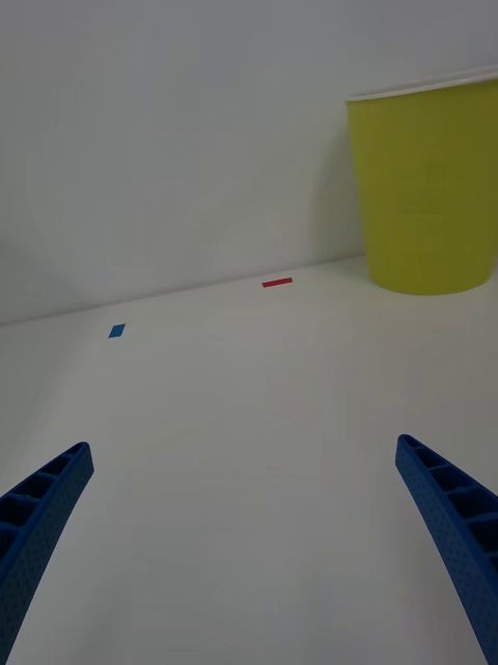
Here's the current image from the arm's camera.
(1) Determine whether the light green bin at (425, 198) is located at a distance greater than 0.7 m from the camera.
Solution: no
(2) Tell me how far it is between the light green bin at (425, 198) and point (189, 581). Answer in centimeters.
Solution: 42.6
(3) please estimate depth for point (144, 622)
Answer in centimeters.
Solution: 23.0
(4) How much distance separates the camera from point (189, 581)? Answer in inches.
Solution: 9.7
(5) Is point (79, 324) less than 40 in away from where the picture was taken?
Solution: yes
